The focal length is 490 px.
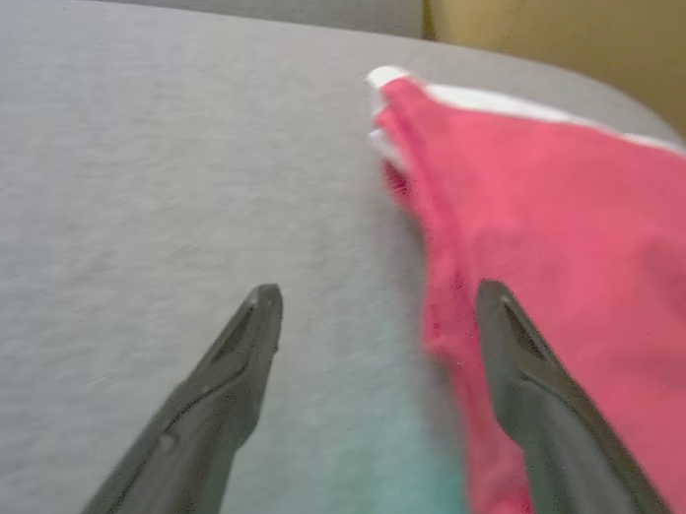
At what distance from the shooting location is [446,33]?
17.62 inches

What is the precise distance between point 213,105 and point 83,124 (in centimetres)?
5.2

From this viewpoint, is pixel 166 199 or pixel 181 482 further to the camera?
pixel 166 199

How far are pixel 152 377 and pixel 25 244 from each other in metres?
0.064

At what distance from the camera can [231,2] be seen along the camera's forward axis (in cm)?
37.1

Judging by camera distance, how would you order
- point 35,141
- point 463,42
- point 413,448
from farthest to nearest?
point 463,42
point 35,141
point 413,448

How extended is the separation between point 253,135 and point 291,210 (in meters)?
0.045

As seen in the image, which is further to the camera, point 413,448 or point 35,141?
point 35,141

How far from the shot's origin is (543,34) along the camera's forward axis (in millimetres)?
377

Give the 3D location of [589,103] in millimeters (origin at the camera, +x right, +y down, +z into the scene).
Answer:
(152, -95, 290)

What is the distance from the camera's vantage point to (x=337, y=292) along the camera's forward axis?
166 millimetres

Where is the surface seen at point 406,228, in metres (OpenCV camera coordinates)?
(0.025, -0.011, 0.190)

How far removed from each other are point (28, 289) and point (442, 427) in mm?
131

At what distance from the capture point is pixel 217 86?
22.6 centimetres

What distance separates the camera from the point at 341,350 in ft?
0.505

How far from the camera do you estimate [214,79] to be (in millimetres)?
229

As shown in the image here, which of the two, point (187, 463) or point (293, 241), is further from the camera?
point (293, 241)

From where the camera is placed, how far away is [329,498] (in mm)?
129

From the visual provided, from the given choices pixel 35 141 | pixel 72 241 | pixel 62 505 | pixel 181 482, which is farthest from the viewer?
pixel 35 141

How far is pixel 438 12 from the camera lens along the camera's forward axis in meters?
0.459

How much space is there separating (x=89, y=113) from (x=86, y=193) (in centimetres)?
4.6

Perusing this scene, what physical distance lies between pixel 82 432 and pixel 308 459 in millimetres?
59

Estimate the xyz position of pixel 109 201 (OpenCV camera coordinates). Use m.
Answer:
(-0.082, -0.020, 0.175)
